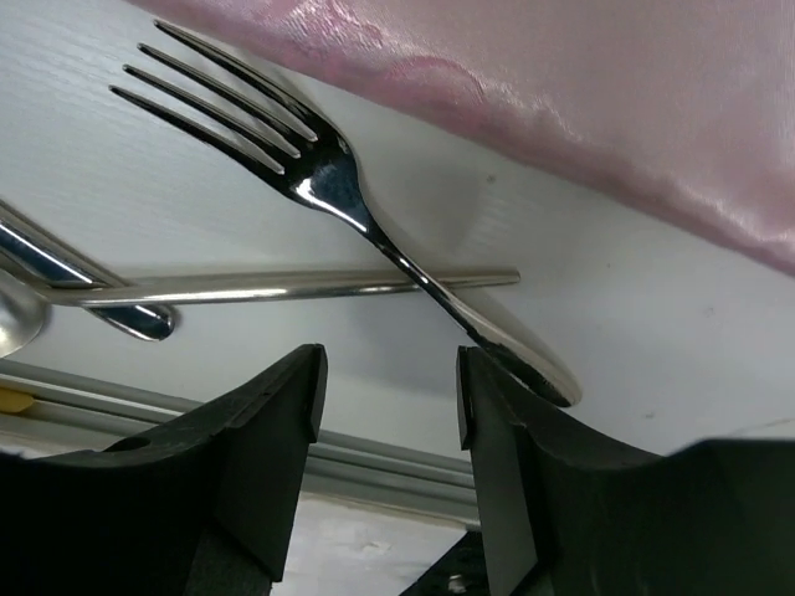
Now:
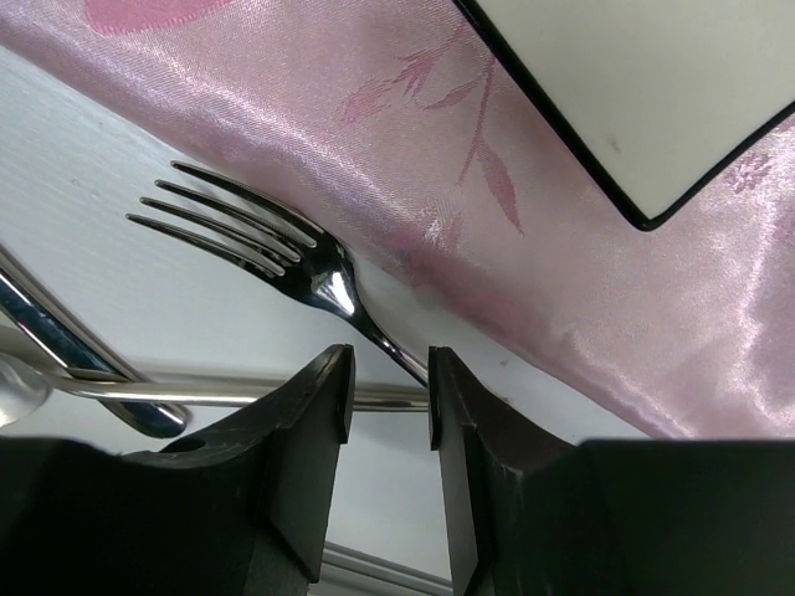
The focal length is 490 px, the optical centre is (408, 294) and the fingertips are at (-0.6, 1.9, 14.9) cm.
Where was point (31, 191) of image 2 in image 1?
out of view
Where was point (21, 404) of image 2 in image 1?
[15, 319]
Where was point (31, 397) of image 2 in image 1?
[28, 315]
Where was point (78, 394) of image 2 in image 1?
[65, 304]
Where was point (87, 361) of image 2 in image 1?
[64, 273]
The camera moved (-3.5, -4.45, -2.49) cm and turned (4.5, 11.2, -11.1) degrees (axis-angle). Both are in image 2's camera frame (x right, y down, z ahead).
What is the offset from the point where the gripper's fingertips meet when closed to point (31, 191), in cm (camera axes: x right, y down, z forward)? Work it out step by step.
Same point in image 1: out of view, so can't triangulate
Estimated depth: about 13.0 cm
Right of the camera: about -10.2 cm
Down from the camera: about -2.8 cm
Offset = (right, down, depth) - fingertips = (-10.2, -2.8, 13.0) - (-0.6, 1.9, 14.9) = (-9.6, -4.7, -1.9) cm
Would the fingertips close on that exact spot? no
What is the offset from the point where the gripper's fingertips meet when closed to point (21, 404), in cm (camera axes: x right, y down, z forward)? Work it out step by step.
Same point in image 1: (15, 319)
Lens distortion: small
With the camera's turn undone = (15, 319) rotated by (-4.5, -11.2, 11.1) degrees = (-175, 264)
Parallax in x = -175 - 21 = -196 px
Pixels from centre = -175 - 408 = -583 px
Depth = (focal length * move right - pixels from centre * move ahead) / parallax = (490 * (-3.5) - (-583) * (-2.49)) / (-196) = (-1715 - 1451.67) / (-196) = -3166.67 / (-196) = 16.2 cm
Right of the camera: about -13.0 cm
Down from the camera: about 3.7 cm
Offset = (right, down, depth) - fingertips = (-13.0, 3.7, 16.2) - (-0.6, 1.9, 14.9) = (-12.4, 1.8, 1.3) cm
Would the fingertips close on that exact spot? no
